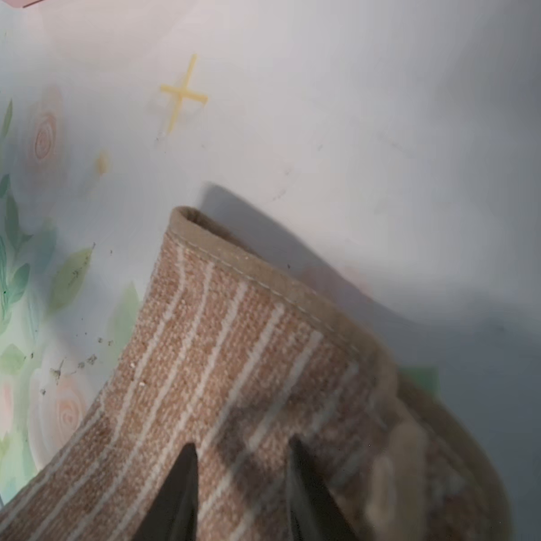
How far away from the fingertips is the dishcloth?
[1] 1.0 inches [2] 1.9 inches
[1] 1.0 inches
In which direction and by how much should the end effector translate sideways to align with the yellow cross?
[1] 0.9 inches to the left [2] 0.9 inches to the right
[1] 0.9 inches to the left
how far is the yellow cross off the gripper line vertically in the hand cam
[1] 3.8 inches down [2] 3.8 inches up
[2] 3.8 inches up
How far does the TCP still need to travel forward to reach the level of the yellow cross?
[1] 16.1 inches [2] 3.6 inches [3] 7.6 inches
[2] 3.6 inches
